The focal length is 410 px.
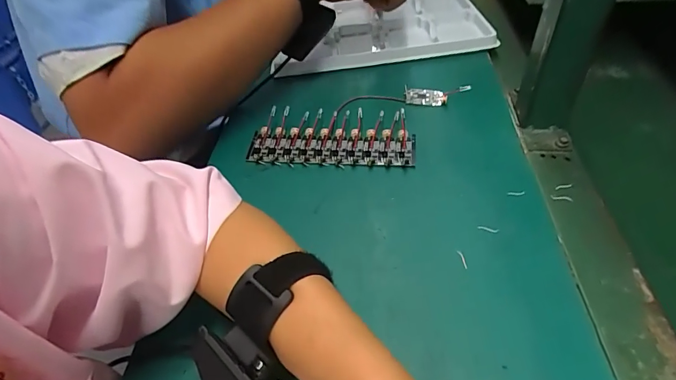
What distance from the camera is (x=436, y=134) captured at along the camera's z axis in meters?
0.41

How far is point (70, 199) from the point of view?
0.648 feet

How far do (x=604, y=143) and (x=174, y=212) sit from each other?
1.295 feet

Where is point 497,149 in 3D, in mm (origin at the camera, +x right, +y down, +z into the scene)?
(147, -37, 378)

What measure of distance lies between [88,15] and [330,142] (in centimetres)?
23.5

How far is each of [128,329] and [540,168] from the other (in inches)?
14.07

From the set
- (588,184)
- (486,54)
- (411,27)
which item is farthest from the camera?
(411,27)

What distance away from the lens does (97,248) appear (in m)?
0.21

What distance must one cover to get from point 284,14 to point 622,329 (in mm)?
382

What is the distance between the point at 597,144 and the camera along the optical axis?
39.9 centimetres

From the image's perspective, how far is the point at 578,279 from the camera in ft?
0.97

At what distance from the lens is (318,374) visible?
0.623ft

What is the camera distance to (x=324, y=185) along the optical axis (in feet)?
1.23

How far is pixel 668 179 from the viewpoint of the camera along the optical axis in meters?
0.34

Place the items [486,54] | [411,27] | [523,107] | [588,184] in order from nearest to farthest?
[588,184] → [523,107] → [486,54] → [411,27]

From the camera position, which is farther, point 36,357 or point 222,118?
point 222,118

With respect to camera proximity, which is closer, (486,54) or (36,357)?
(36,357)

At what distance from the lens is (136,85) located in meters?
0.57

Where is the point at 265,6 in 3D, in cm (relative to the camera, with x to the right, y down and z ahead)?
(-7.0, -17.9, 39.7)

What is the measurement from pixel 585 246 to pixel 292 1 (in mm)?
333

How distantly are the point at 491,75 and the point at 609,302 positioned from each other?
0.29 meters

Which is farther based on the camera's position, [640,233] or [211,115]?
[211,115]

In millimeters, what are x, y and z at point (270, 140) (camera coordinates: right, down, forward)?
(-68, -50, 413)
